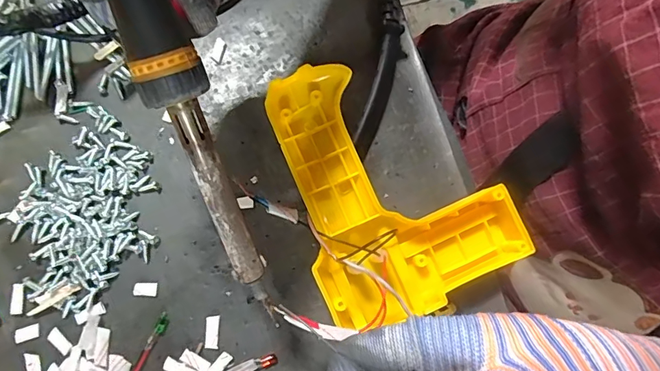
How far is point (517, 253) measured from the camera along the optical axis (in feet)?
0.81

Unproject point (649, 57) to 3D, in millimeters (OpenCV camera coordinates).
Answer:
(148, -59, 201)

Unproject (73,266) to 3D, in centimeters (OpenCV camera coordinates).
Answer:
(-15.2, 4.8, 25.7)

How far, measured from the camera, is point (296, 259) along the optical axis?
265 millimetres

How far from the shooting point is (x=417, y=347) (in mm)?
165

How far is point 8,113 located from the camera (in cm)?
28.5

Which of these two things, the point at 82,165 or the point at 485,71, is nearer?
the point at 82,165

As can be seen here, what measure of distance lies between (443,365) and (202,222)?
6.59 inches

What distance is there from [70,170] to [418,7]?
110.7cm

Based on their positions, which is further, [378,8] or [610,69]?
[378,8]

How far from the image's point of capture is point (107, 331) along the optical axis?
0.829 feet

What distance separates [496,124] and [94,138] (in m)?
0.31

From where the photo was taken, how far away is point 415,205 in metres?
0.28

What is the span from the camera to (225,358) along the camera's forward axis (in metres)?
0.25

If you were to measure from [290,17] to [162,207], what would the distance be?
0.512 feet

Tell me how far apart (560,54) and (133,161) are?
0.31 metres

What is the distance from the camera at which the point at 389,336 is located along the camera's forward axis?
17.0cm

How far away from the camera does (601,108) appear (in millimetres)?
247

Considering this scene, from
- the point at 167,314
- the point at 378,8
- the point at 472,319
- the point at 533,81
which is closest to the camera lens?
the point at 472,319

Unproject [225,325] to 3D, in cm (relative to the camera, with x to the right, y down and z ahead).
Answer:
(-6.1, 8.2, 25.4)

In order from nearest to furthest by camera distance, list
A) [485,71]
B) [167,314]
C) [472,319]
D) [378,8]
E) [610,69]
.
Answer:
[472,319] < [610,69] < [167,314] < [378,8] < [485,71]

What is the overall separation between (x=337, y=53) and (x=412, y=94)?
0.193ft
